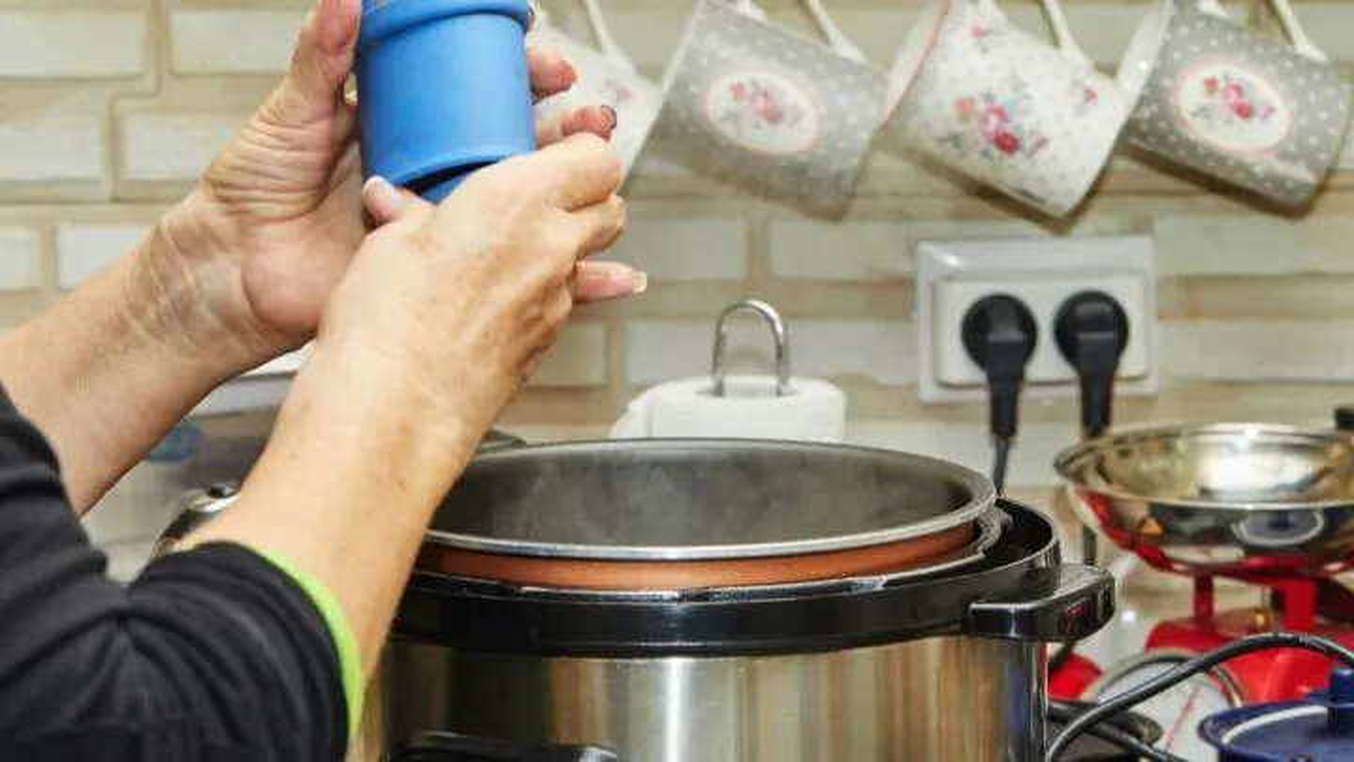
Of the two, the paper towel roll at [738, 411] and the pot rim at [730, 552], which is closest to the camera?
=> pot rim
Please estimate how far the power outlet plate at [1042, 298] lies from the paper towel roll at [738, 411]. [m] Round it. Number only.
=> 0.26
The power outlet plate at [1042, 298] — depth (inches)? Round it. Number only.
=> 69
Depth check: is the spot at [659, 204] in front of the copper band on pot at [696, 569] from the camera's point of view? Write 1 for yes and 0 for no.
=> 0
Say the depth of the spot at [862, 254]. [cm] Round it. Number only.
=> 176
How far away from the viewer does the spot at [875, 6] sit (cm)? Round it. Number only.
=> 174
